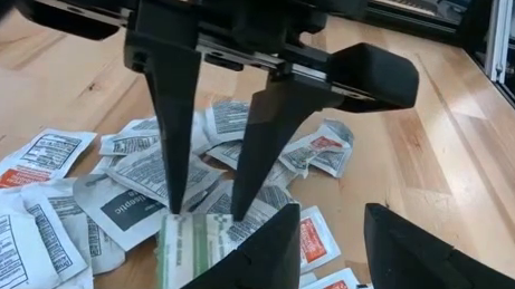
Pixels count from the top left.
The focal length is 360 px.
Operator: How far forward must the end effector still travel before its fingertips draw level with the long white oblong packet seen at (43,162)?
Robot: The fingertips would draw level with the long white oblong packet seen at (43,162) after a forward move of 9.1 cm.
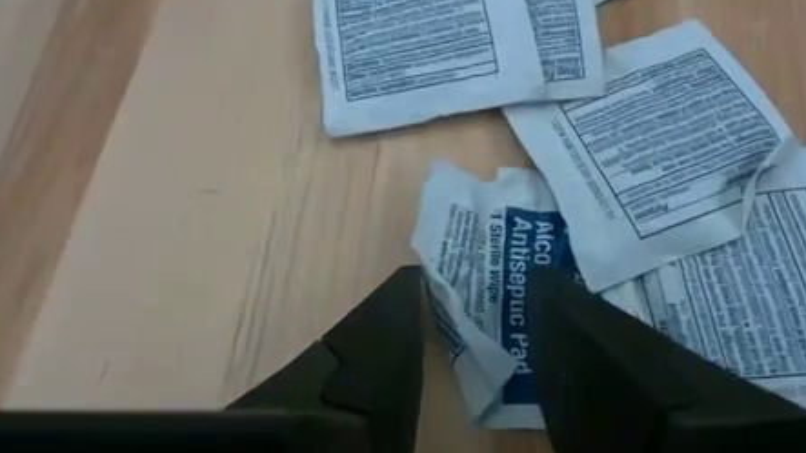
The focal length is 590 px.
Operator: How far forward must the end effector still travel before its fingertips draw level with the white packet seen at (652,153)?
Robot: The fingertips would draw level with the white packet seen at (652,153) after a forward move of 1.8 cm.
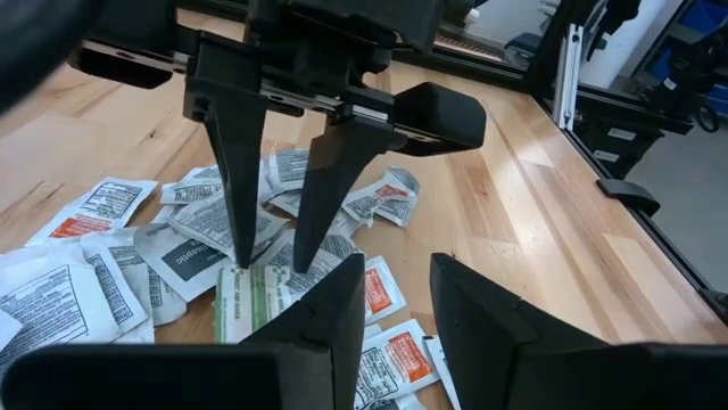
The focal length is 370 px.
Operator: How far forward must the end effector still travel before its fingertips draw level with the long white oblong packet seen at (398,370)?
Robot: The fingertips would draw level with the long white oblong packet seen at (398,370) after a forward move of 3.6 cm.
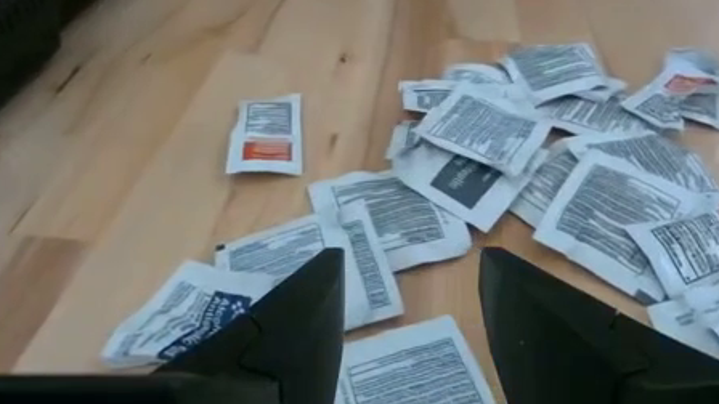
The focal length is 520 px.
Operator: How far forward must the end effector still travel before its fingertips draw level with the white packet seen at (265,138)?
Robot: The fingertips would draw level with the white packet seen at (265,138) after a forward move of 13.8 cm.
